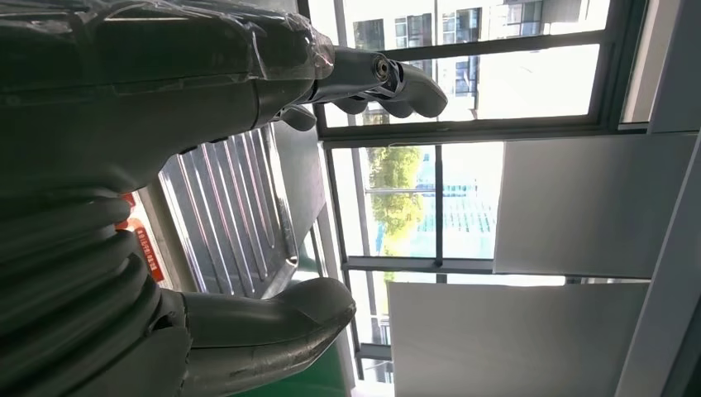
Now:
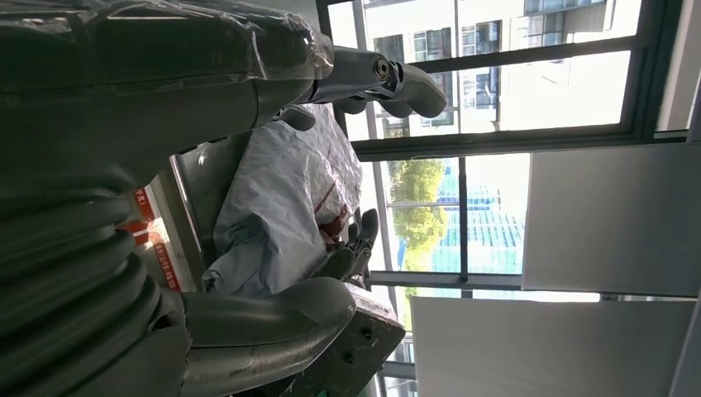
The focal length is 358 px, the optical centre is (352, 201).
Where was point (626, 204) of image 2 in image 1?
[592, 192]
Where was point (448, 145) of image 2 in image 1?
[426, 133]
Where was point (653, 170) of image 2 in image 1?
[618, 160]
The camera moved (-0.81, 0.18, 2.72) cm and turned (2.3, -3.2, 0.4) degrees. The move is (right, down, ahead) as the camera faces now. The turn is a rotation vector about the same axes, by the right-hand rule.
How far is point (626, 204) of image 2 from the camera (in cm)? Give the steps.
Match in image 1: (592, 192)
Lens distortion: small
With the camera's turn undone = (592, 192) rotated by (-2.3, 3.2, -0.4) degrees = (622, 204)
Disparity in x = 622 − 626 = -4 px, too small to triangulate
Estimated depth ≈ 242.4 cm
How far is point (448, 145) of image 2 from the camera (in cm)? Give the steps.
Match in image 1: (426, 133)
Lens distortion: small
With the camera's turn undone = (426, 133) rotated by (-2.3, 3.2, -0.4) degrees = (446, 146)
Disparity in x = 446 − 448 = -2 px, too small to triangulate
Estimated depth ≈ 285.2 cm
